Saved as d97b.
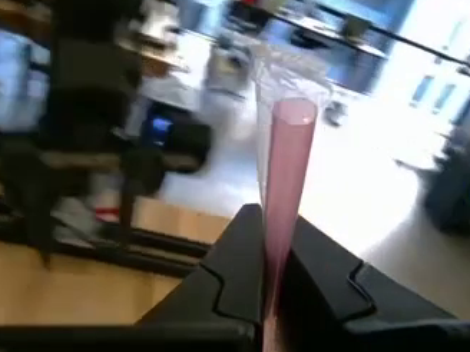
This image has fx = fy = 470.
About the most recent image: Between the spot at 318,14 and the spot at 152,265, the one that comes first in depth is the spot at 152,265.
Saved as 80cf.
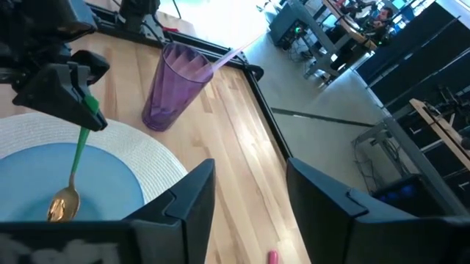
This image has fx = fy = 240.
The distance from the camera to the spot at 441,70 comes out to 12.5 feet.
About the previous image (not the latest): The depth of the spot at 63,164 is 1.1 feet.
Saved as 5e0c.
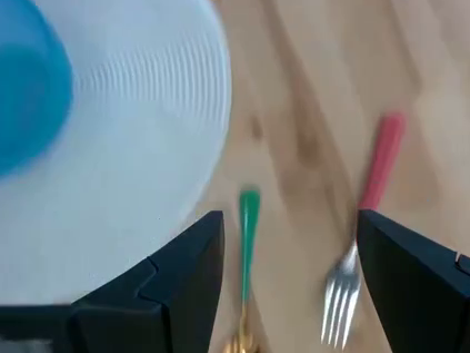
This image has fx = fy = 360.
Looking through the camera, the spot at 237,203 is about 1.0 feet away.
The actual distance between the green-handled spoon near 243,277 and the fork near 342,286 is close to 0.3 feet.
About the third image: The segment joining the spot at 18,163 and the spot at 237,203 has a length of 0.6 feet.
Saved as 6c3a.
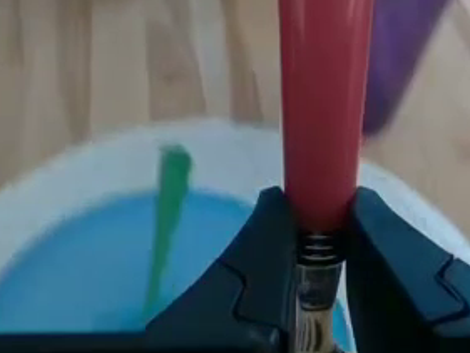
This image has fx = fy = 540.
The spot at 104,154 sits 1.3 feet from the camera.
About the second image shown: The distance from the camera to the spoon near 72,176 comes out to 1.0 feet.
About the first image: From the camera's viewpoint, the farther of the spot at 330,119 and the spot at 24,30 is the spot at 330,119.
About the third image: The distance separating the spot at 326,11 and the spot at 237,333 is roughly 1.0 feet.
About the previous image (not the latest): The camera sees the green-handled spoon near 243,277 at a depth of 1.0 feet.
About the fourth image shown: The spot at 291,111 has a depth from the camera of 0.3 feet.
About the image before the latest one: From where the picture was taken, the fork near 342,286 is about 1.0 feet away.
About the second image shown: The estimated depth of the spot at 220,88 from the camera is 2.2 feet.
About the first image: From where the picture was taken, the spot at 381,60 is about 15.6 feet away.
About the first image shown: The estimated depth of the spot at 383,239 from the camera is 9.8 feet.
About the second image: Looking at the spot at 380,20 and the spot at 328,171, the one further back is the spot at 380,20.
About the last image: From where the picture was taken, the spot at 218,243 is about 1.0 feet away.
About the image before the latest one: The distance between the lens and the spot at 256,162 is 1.0 feet.
